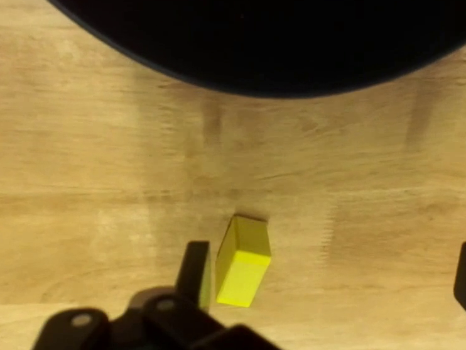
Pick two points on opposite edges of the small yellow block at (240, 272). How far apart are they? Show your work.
True span ≈ 4.5 cm
Endpoints: (233, 305), (252, 219)
Span in the image = √((252 − 233)² + (305 − 219)²) = 88 px
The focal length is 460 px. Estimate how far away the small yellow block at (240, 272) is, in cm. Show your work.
Depth = focal length × true span / span in the image = 460 × 4.5 / 88 = 23.5 cm
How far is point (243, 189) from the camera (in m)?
0.229
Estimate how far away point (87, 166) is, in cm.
21.5
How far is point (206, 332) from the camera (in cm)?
9.9
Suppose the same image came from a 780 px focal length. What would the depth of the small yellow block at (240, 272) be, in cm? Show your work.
Depth = focal length × true span / span in the image = 780 × 4.5 / 88 = 39.9 cm
